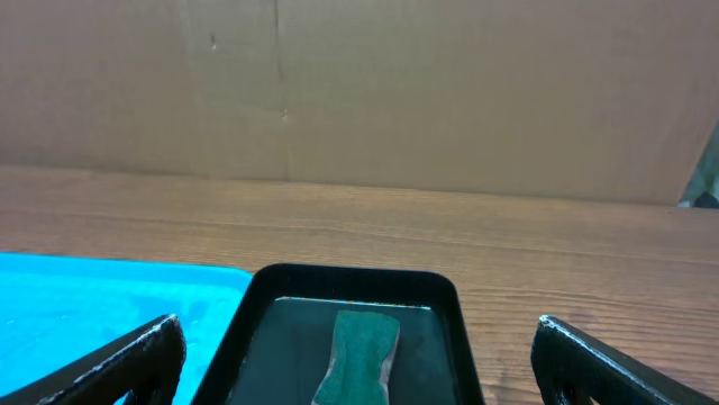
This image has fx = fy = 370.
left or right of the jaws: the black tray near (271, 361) That's left.
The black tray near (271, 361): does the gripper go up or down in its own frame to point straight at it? You'd move down.
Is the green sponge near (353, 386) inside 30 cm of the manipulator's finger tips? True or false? true
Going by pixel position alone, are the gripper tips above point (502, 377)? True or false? True.
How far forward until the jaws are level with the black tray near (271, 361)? That'd be 0.145 m.
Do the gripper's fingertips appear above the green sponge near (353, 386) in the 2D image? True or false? True.
